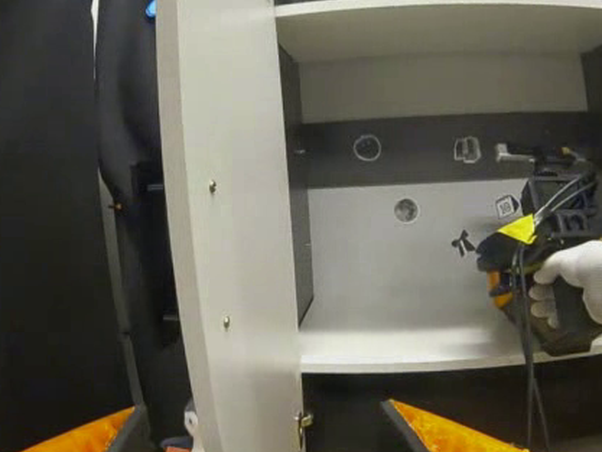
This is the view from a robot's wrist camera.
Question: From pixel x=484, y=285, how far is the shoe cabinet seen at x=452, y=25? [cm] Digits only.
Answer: 49.7

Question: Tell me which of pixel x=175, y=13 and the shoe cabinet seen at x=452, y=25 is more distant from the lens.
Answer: shoe cabinet seen at x=452, y=25

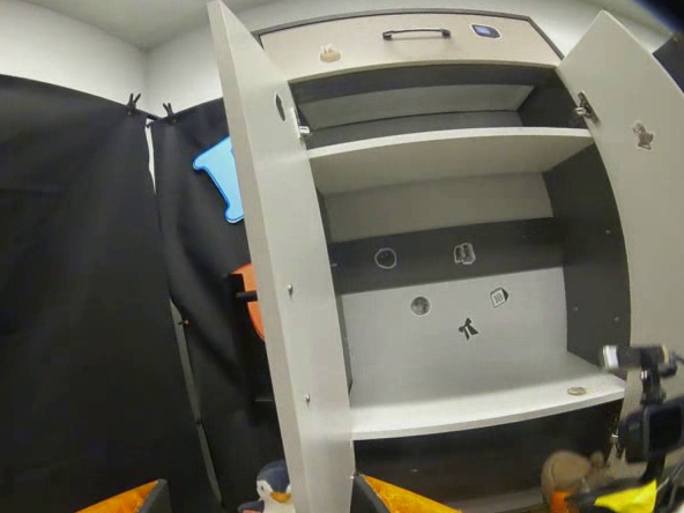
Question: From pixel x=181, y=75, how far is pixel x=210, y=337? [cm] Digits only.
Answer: 162.8

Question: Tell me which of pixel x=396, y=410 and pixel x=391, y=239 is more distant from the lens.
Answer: pixel x=391, y=239

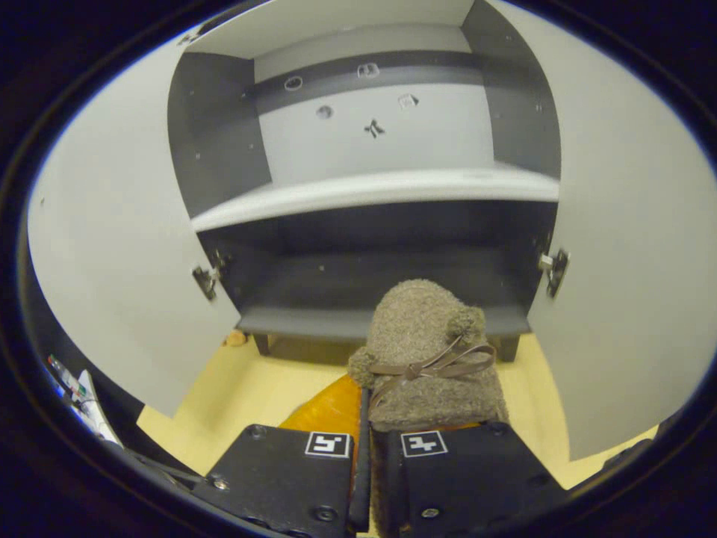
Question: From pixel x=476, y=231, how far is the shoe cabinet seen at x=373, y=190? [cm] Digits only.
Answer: 34.2

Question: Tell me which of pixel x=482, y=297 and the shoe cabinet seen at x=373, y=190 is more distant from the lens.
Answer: pixel x=482, y=297

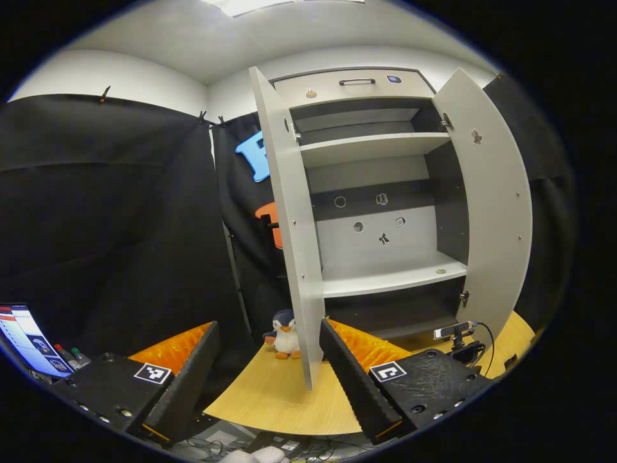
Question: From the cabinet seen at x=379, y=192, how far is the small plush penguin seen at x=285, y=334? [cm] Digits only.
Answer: 74.1

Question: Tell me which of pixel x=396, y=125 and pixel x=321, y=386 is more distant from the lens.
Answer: pixel x=396, y=125

